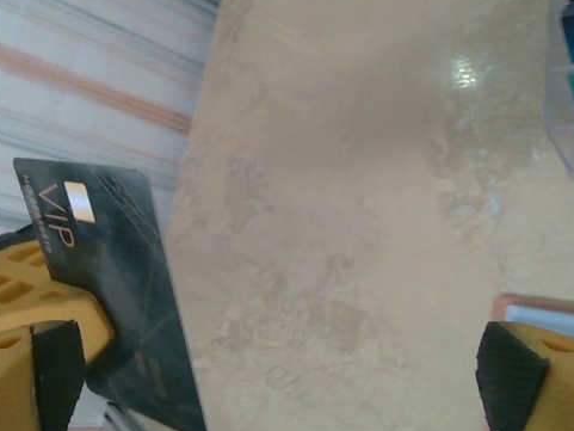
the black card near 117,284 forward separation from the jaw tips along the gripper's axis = 3 cm
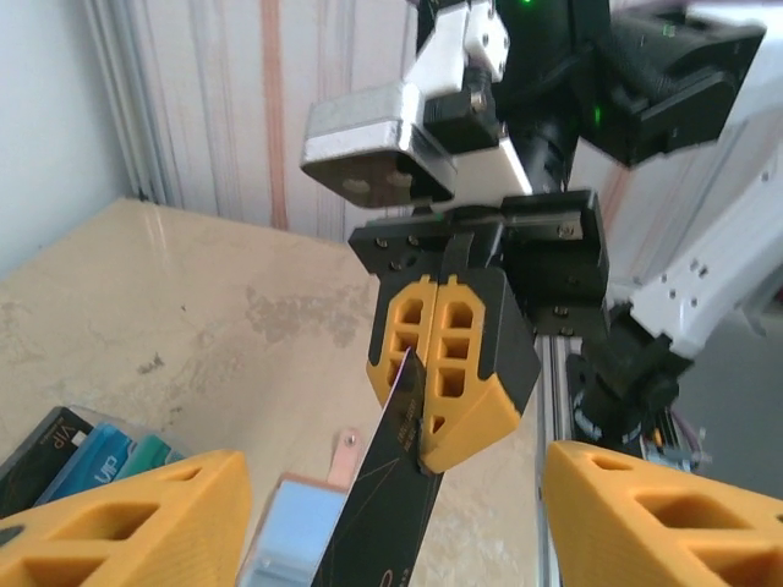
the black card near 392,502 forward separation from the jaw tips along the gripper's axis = 3 cm
